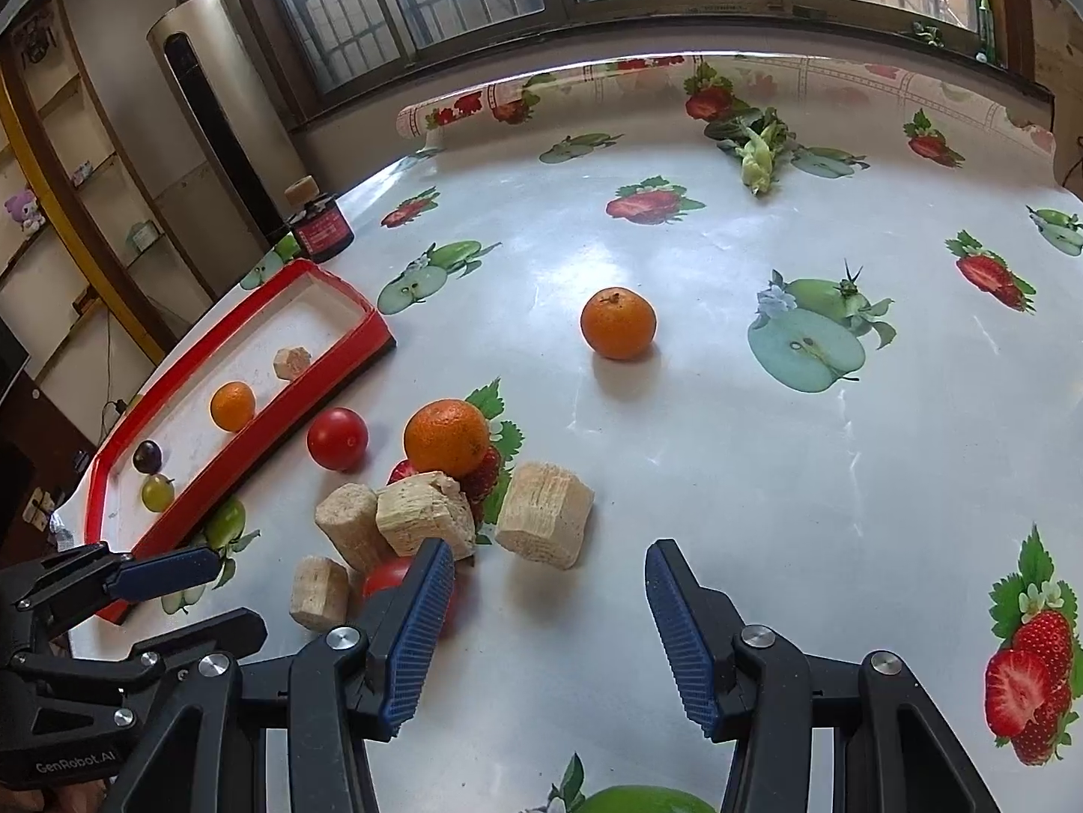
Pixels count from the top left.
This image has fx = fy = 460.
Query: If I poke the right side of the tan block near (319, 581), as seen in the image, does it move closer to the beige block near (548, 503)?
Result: no
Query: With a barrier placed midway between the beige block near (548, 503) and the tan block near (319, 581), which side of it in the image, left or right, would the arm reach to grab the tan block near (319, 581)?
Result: left
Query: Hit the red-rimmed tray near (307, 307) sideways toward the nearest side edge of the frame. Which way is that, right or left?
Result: left
